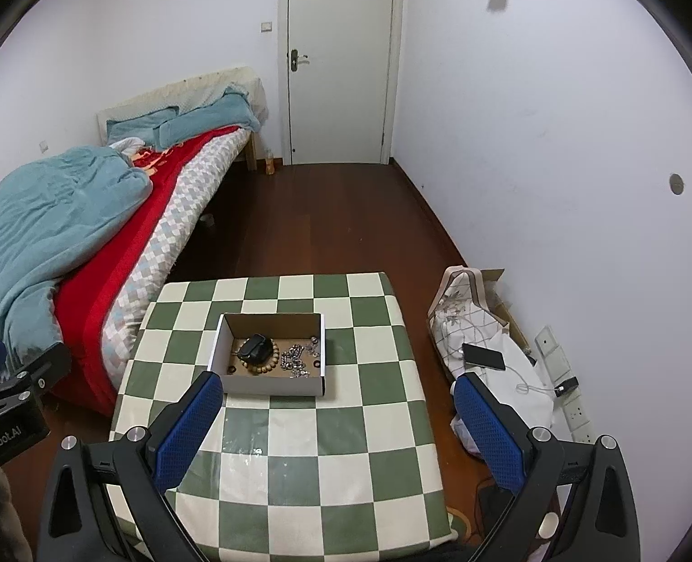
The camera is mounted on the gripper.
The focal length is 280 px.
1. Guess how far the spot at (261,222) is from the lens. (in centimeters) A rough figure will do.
162 cm
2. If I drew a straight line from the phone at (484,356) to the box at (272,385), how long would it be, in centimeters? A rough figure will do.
66 cm
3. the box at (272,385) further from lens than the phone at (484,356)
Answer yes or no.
no
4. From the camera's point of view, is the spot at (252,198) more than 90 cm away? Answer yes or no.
yes
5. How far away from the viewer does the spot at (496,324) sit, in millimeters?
883 mm
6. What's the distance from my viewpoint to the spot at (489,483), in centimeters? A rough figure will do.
65 cm
